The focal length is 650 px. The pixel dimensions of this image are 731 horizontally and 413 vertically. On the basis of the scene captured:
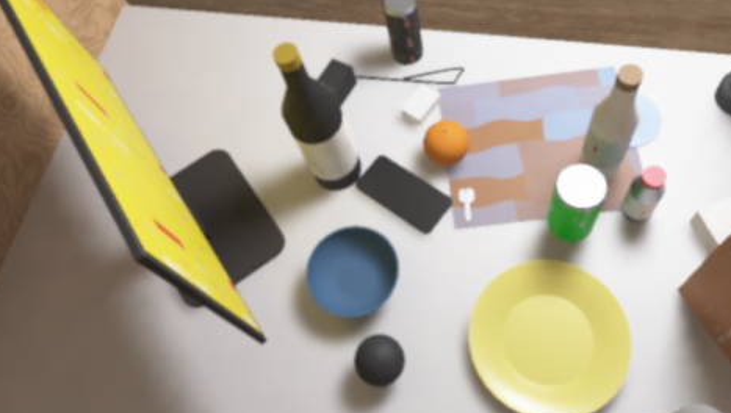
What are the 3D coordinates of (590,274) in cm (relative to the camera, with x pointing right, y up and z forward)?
(30.4, -9.1, 86.3)

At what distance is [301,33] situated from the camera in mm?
1134

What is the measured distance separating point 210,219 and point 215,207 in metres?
0.021

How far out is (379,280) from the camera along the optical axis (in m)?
0.928

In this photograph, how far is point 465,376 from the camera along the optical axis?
2.827 ft

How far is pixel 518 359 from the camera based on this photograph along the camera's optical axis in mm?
855

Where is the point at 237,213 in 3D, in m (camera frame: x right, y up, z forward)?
(-0.194, -0.010, 1.002)

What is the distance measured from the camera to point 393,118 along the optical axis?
1035 millimetres

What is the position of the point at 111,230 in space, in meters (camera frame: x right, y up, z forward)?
(-0.393, -0.036, 1.038)

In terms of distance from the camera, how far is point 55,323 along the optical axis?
991 millimetres

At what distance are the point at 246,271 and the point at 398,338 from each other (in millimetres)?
243

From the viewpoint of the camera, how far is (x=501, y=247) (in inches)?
36.27

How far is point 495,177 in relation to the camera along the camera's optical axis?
964 mm

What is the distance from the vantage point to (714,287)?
2.470 feet

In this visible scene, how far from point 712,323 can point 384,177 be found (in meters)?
0.487
